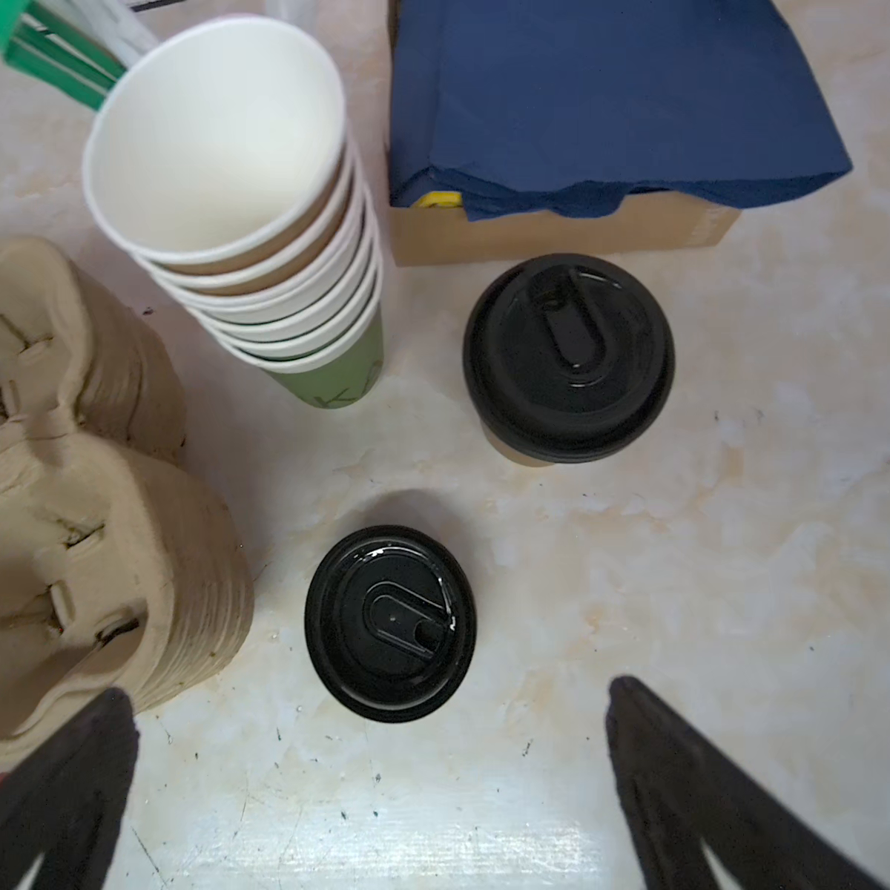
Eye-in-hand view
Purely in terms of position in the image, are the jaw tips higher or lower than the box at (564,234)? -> In the image, the jaw tips appear lower than the box at (564,234).
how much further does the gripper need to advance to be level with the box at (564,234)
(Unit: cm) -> That'd be 26.2 cm.
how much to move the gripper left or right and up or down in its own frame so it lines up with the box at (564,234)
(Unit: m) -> To line the gripper up with the box at (564,234) in its own frame, it should move 0.116 m to the right and 0.051 m up.
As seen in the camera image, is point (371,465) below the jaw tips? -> No.
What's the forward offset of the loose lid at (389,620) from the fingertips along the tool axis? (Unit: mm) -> 140 mm along the approach axis.
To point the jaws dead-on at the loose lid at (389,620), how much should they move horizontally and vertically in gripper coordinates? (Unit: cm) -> You'd move 0.9 cm to the right and 12.4 cm down.
